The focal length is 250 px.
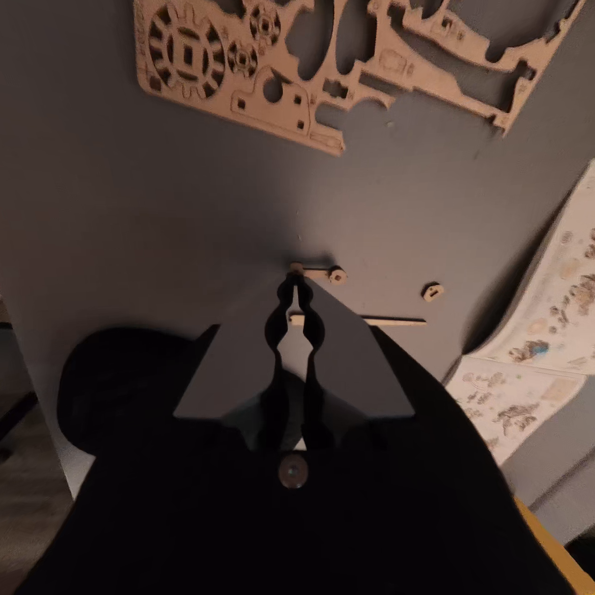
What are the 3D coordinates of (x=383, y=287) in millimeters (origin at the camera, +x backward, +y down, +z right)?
(-176, -7, 61)

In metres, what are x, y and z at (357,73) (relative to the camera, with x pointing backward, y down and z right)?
(-0.116, -0.104, 0.028)

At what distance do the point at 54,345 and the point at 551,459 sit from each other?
0.529m

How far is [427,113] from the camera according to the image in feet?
0.429

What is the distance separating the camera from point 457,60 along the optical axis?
0.121m

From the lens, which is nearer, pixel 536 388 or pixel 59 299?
pixel 59 299

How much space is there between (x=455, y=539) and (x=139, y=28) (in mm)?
185

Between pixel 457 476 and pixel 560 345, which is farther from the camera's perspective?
pixel 560 345

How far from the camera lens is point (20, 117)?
0.116m

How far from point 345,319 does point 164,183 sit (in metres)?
0.119

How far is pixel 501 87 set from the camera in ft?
0.421

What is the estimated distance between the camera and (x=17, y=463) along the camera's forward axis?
119.4 centimetres

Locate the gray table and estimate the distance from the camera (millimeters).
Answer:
(160,209), 140 millimeters

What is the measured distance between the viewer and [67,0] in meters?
0.101

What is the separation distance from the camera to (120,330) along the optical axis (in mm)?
168

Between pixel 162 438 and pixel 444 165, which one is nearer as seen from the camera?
pixel 162 438

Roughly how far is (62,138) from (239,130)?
3.32 inches

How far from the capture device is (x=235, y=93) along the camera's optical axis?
11.6 cm
